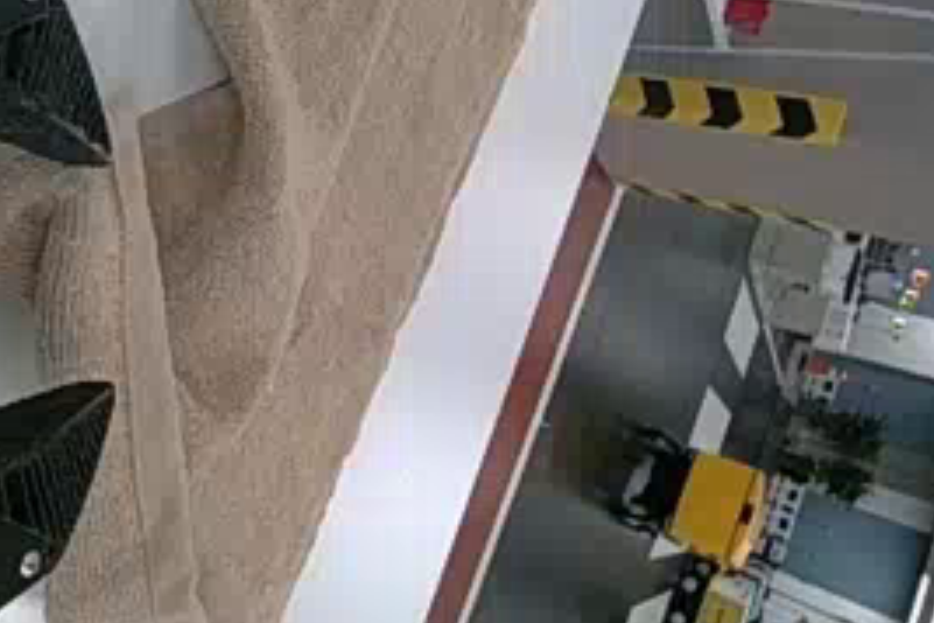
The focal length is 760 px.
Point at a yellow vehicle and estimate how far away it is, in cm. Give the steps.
Location: (694, 495)
Edges: (672, 537), (708, 457)
Size in the image = sqrt((708 - 672)^2 + (537 - 457)^2) = 88 px
Physical size ≈ 50.0 cm
Distance from the camera = focal length * physical size / size in the image = 760 * 50.0 / 88 = 431.8 cm
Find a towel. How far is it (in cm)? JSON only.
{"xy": [215, 264], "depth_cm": 27.7}
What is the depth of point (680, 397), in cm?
543.6
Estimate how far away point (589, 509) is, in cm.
414.9
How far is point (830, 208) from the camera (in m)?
2.429
